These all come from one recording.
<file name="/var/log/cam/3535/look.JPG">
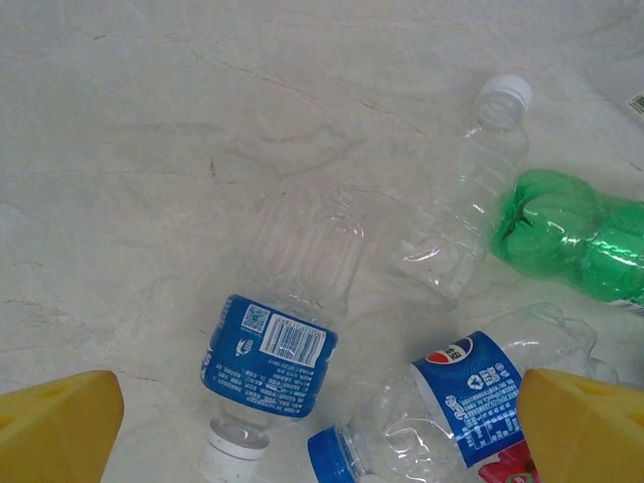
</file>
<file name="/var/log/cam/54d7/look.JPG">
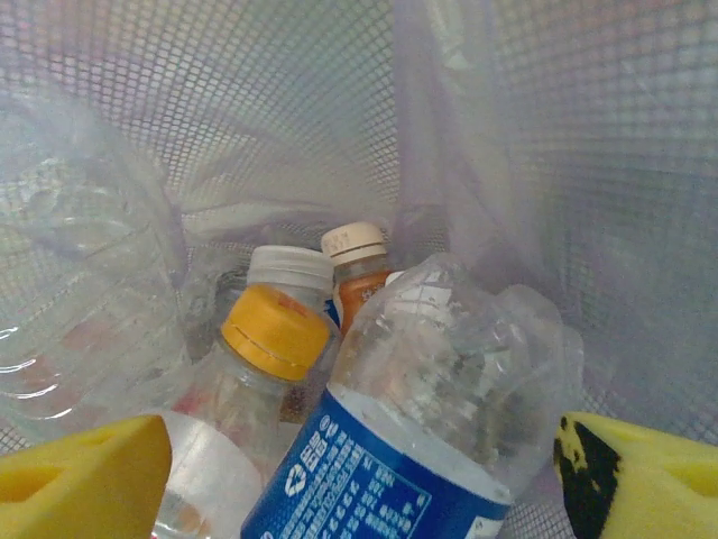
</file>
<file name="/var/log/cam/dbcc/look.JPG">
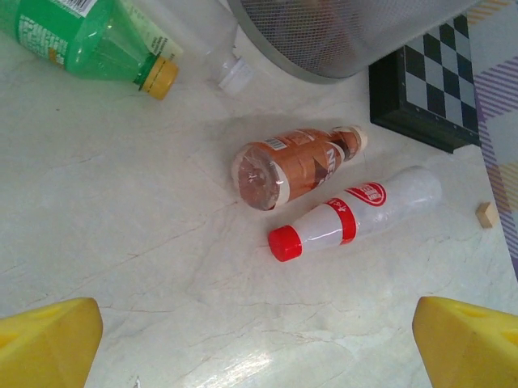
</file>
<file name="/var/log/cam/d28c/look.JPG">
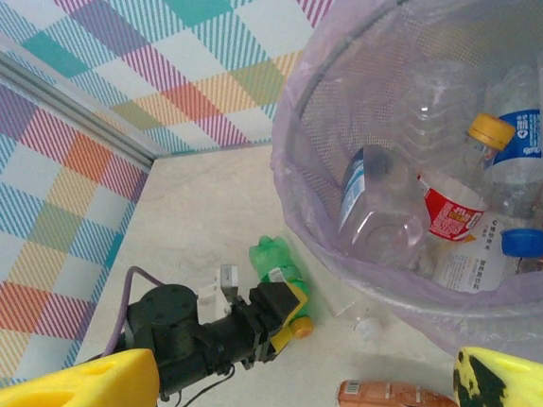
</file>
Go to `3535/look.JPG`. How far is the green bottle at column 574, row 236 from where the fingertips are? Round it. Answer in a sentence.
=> The green bottle at column 574, row 236 sits 7 in from the gripper's fingertips.
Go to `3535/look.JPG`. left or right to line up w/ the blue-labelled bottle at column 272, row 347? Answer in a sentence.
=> With the gripper as reference, the blue-labelled bottle at column 272, row 347 sits to the left.
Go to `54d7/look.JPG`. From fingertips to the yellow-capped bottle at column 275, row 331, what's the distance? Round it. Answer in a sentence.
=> The yellow-capped bottle at column 275, row 331 lies roughly 2 in from the fingertips.
